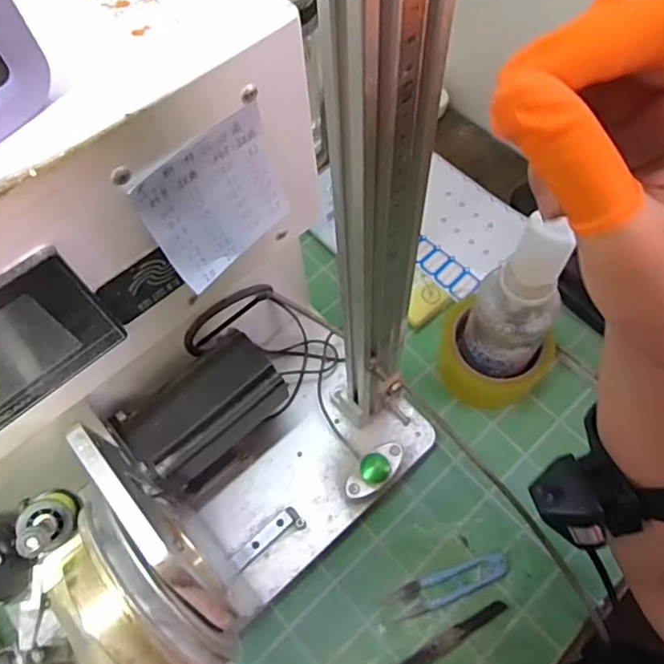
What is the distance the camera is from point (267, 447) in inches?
19.70

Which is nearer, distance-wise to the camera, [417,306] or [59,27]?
[59,27]

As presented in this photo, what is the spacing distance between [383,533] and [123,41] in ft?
1.302

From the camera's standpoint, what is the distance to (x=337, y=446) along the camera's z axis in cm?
49.2

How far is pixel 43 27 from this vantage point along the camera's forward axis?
9.77 inches

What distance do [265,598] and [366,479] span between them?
0.387 feet

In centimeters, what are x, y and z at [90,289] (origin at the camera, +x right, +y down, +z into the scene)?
(-11.7, -2.1, 27.7)

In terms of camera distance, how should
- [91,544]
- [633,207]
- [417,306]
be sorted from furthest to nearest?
1. [417,306]
2. [91,544]
3. [633,207]

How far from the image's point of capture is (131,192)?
0.257 m

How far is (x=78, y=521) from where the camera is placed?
1.018ft

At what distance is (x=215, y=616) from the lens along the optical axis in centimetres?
30.5

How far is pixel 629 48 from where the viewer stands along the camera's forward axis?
0.154 metres

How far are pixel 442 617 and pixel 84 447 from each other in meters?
0.306

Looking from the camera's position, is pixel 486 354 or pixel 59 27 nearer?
pixel 59 27

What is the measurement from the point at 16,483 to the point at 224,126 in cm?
31.7

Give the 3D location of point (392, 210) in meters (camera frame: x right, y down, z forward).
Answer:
(0.026, -0.052, 0.243)

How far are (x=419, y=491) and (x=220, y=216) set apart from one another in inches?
12.13

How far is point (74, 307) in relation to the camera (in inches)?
10.77

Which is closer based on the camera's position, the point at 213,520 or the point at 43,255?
the point at 43,255

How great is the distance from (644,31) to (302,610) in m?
0.444

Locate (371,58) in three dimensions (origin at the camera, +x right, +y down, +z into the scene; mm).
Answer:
(12, -80, 166)

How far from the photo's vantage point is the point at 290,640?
0.449m

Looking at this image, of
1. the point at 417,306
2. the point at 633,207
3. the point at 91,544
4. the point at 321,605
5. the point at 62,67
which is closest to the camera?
the point at 633,207
